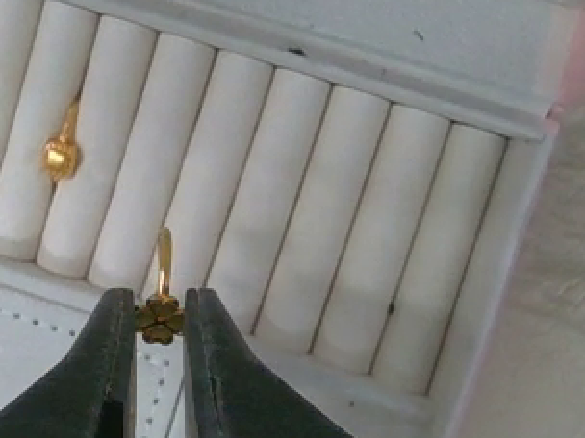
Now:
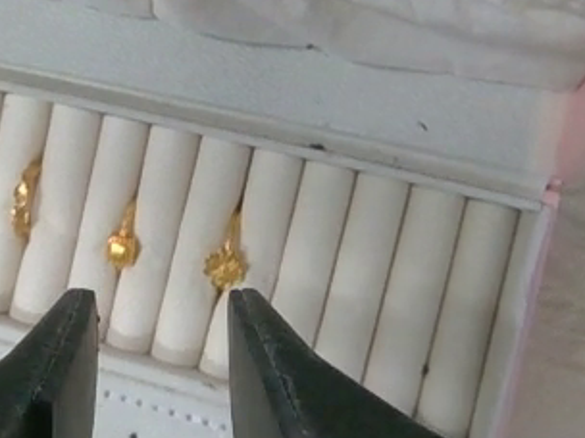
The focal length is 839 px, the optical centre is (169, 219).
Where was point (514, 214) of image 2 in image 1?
[503, 143]
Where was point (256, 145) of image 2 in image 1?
[223, 46]
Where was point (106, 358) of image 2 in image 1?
[37, 282]
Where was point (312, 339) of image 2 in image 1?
[271, 269]
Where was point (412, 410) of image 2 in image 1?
[371, 355]
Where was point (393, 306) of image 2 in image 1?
[362, 237]
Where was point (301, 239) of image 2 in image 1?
[265, 157]
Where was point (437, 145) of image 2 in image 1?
[433, 58]
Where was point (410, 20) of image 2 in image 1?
out of view
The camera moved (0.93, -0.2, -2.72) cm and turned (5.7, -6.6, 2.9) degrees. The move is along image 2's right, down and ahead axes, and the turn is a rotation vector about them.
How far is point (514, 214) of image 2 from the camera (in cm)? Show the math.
In image 1: (503, 143)
Lens distortion: small
Without the rotation = (503, 143) rotated by (-5.7, 6.6, -2.9) degrees = (616, 205)
Parallax in x = 616 - 514 = 102 px
Pixels from centre = 616 - 169 = 447 px
Depth = (focal length × move right - pixels from centre × move ahead) / parallax = (839 × 0.93 - 447 × (-2.72)) / 102 = (780.27 - (-1215.84)) / 102 = 1996.11 / 102 = 19.6 cm
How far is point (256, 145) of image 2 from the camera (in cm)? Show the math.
In image 1: (223, 46)
Lens distortion: small
Without the rotation = (223, 46) rotated by (-5.7, 6.6, -2.9) degrees = (313, 125)
Parallax in x = 313 - 256 = 57 px
Pixels from centre = 313 - 169 = 144 px
Depth = (focal length × move right - pixels from centre × move ahead) / parallax = (839 × 0.93 - 144 × (-2.72)) / 57 = (780.27 - (-391.68)) / 57 = 1171.95 / 57 = 20.6 cm
